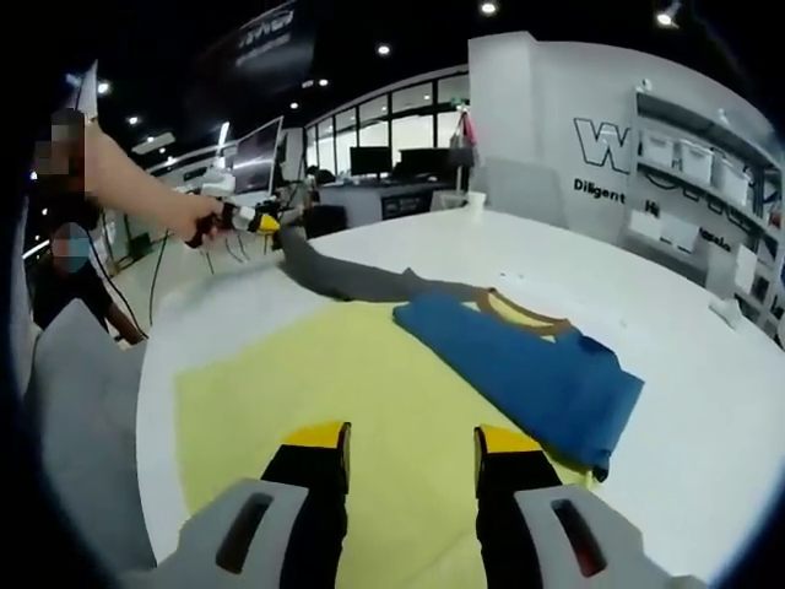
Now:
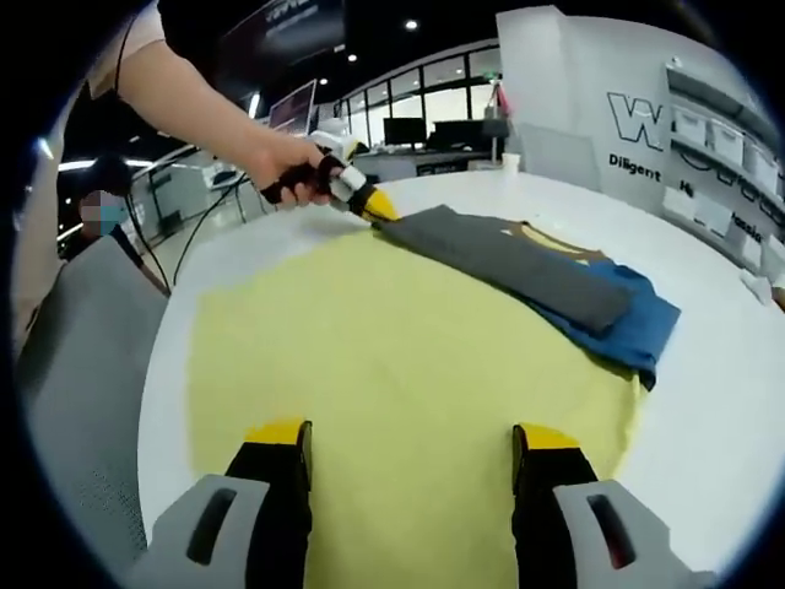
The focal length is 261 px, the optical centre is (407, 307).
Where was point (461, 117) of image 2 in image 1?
[427, 144]
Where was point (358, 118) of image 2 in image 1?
[326, 143]
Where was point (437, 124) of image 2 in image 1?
[403, 152]
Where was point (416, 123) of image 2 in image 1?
[382, 152]
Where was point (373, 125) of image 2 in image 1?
[340, 152]
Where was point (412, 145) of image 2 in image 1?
[378, 175]
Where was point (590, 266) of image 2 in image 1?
[556, 343]
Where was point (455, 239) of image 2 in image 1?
[421, 321]
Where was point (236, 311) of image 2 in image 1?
[212, 402]
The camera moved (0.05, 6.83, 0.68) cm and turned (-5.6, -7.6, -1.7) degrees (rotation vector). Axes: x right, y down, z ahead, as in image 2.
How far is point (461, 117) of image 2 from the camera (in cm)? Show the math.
Match in image 1: (427, 144)
Lens distortion: too large to triangulate
Estimated depth ≈ 305.2 cm
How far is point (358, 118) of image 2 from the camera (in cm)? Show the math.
Match in image 1: (326, 143)
Lens distortion: too large to triangulate
Estimated depth ≈ 481.4 cm
